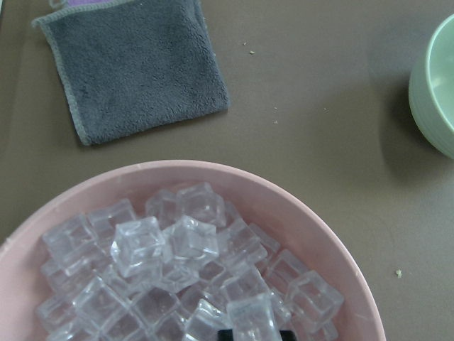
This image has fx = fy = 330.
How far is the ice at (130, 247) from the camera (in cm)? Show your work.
Physical size ≈ 3.0 cm
Edge pixels: (111, 254), (164, 237)
Size in pixels = √((164 - 111)² + (254 - 237)²) = 56 px
Distance from the camera = focal length × physical size / size in pixels = 330 × 3.0 / 56 = 17.7 cm
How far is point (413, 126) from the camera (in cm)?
29.7
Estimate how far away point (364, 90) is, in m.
0.30
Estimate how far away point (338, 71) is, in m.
0.30
